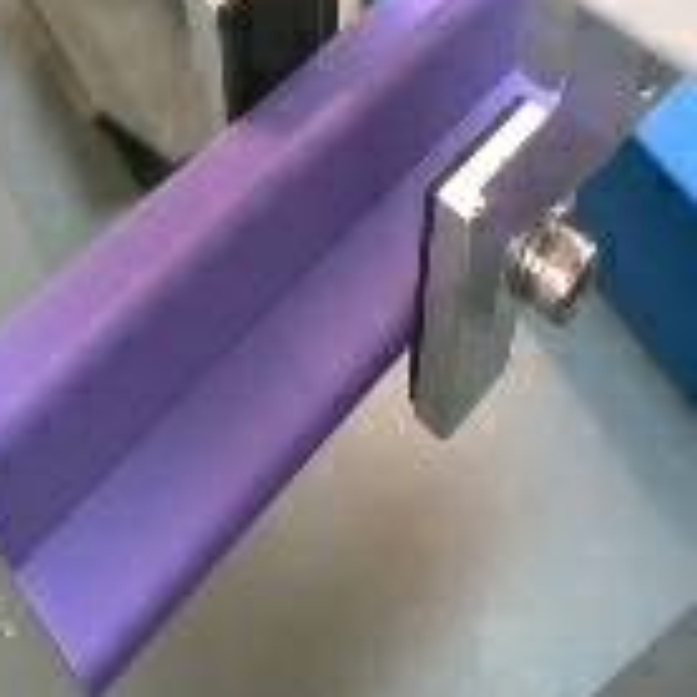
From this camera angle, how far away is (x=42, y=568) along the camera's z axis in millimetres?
104

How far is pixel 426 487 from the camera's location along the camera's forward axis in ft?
0.831

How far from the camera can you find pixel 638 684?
211 mm

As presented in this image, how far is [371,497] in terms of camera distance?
0.250m

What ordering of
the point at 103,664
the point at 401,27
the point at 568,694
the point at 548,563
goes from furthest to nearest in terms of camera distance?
the point at 548,563, the point at 568,694, the point at 401,27, the point at 103,664

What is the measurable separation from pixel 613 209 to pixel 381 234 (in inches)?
6.94

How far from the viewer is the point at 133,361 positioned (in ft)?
0.355

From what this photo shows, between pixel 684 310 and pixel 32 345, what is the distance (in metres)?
0.227

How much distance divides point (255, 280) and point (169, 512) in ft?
0.099

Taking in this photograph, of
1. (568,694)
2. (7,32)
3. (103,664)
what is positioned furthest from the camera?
(7,32)

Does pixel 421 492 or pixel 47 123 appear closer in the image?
pixel 421 492

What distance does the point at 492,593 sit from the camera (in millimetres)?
237

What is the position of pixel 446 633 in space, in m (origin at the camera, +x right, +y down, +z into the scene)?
(0.029, 0.063, 0.229)

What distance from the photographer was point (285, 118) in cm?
12.8

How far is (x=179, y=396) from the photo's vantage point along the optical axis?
11.6cm

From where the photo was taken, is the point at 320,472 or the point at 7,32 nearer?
the point at 320,472

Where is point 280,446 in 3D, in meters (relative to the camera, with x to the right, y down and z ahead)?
(-0.010, 0.011, 0.113)

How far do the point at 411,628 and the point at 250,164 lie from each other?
0.459ft

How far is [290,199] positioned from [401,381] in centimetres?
15.5

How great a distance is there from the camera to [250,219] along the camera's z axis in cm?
11.8

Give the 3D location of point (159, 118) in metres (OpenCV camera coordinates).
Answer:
(-0.076, -0.068, 0.318)

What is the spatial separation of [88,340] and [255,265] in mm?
28

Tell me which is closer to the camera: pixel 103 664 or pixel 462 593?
pixel 103 664
